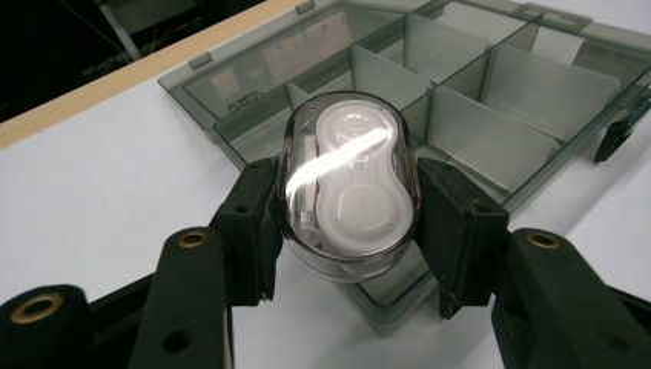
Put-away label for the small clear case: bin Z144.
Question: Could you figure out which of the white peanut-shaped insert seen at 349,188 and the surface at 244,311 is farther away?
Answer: the surface at 244,311

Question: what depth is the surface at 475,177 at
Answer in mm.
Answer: 176 millimetres

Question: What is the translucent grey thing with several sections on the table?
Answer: A plastic compartment box

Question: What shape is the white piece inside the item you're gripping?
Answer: It is shaped like a peanut or figure eight, with two rounded ends and a narrower middle.

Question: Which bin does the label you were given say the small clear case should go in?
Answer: The label says it should go in bin Z144.

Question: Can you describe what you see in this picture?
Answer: Two black gripper fingers hold a small clear case with a white piece inside, above an open, translucent grey compartment box on a white table.

